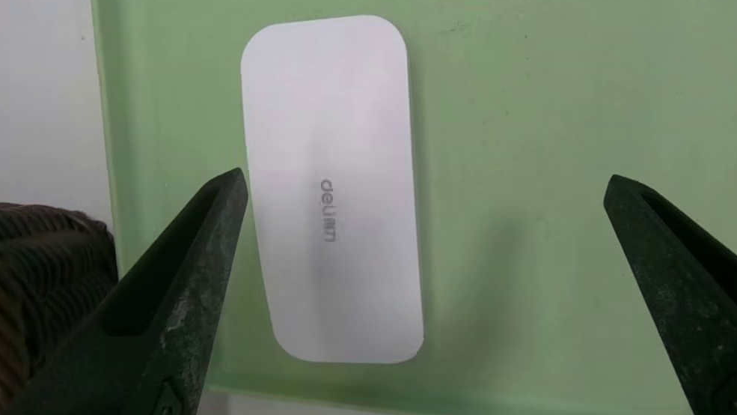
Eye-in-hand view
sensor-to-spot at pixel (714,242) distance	9.0 cm
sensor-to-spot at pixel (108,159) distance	21.5 cm
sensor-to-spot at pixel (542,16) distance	17.2 cm
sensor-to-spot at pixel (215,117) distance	20.8 cm
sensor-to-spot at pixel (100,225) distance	23.3 cm
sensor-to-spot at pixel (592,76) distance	17.2 cm
